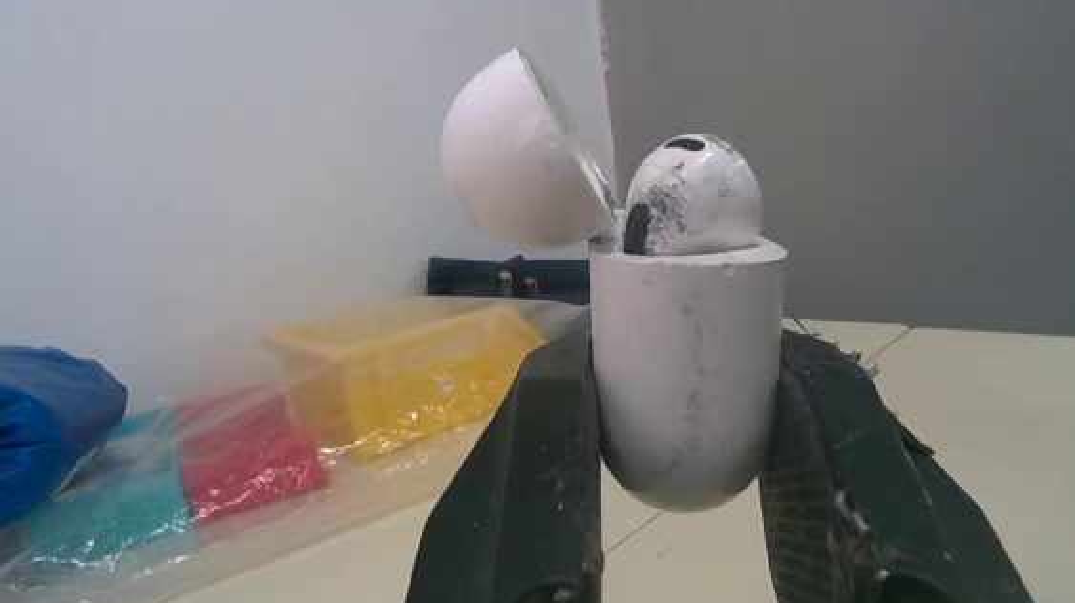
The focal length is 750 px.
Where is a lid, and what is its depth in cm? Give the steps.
Location: (524, 178)
Edges: (469, 80), (562, 244)
Apparent span = √((562 − 469)² + (244 − 80)²) = 189 px
Real span ≈ 2.0 cm
Depth = focal length × real span / apparent span = 750 × 2.0 / 189 = 7.9 cm
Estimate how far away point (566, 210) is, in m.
0.08
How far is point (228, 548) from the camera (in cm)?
37.4
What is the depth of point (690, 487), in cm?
7.8
